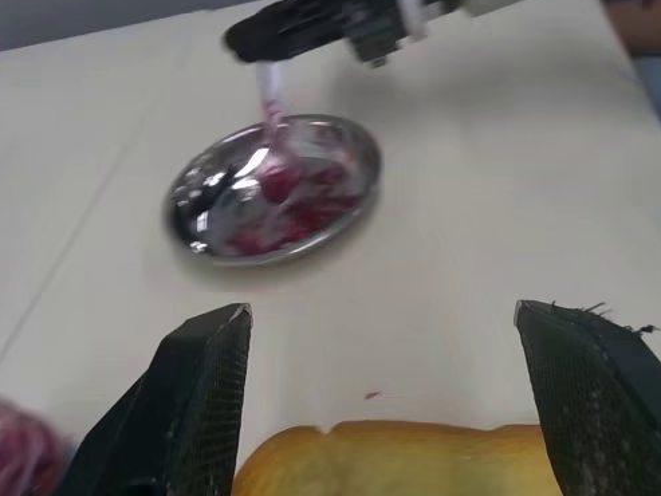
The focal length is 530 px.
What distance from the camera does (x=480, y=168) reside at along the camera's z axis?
1.040 feet

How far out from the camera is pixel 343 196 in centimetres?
32.1

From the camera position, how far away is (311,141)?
35.1 cm

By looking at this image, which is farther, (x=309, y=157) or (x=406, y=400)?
(x=309, y=157)

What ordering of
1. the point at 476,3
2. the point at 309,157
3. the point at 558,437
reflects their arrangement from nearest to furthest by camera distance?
the point at 558,437 < the point at 476,3 < the point at 309,157

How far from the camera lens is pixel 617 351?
72mm

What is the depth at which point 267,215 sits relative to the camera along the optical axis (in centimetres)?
33.3

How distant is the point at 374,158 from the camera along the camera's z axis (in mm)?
315

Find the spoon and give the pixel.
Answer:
(274,117)

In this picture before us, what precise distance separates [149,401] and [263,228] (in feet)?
0.852

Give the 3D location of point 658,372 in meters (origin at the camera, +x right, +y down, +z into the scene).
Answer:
(0.043, 0.016, 0.068)

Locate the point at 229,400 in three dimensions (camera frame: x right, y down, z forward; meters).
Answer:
(-0.016, 0.024, 0.083)

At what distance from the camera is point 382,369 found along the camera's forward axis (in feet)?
0.778

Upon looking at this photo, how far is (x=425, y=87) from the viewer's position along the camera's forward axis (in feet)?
1.280

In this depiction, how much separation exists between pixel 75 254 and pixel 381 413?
246 mm

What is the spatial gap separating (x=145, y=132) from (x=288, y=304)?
257 mm

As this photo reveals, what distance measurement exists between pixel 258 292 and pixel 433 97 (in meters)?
0.195
